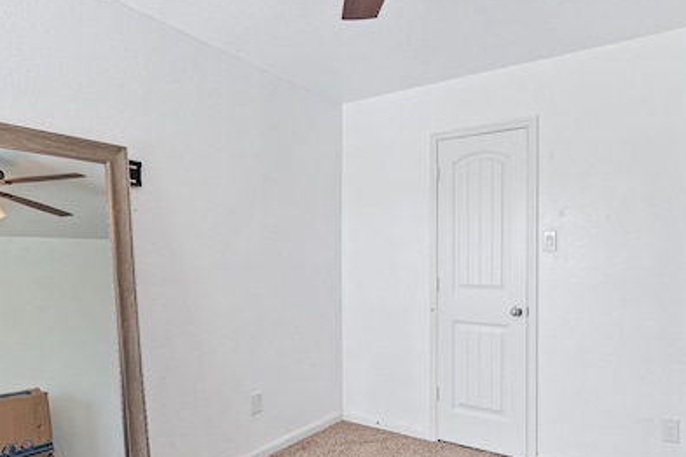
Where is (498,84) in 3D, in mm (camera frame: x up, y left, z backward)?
(911, -995, -2994)

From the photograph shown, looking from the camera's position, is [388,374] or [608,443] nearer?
[608,443]

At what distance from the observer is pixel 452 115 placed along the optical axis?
126 inches

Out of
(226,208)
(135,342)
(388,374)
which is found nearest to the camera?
(135,342)

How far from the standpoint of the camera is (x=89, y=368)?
7.25 ft

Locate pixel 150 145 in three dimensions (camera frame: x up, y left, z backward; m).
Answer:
(0.41, 0.93, -2.56)

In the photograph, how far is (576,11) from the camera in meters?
2.22

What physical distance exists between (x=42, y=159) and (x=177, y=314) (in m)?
0.94

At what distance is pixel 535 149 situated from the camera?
2816 mm

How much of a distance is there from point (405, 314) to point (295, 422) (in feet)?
3.39

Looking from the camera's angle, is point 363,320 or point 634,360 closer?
point 634,360

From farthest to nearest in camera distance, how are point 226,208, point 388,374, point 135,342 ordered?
point 388,374 → point 226,208 → point 135,342

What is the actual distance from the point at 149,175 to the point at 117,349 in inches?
33.4

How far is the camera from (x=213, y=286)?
2.82 m

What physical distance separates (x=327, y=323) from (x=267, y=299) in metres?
0.63

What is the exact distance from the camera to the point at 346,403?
12.1 ft

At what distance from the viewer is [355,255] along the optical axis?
368cm

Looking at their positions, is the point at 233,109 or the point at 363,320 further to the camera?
the point at 363,320

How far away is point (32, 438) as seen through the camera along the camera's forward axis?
2.05m

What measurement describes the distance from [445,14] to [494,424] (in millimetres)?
2399

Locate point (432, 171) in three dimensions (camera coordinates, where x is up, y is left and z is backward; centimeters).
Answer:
(39, -62, -328)

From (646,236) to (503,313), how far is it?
945 mm

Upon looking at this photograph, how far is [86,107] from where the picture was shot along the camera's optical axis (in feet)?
7.65
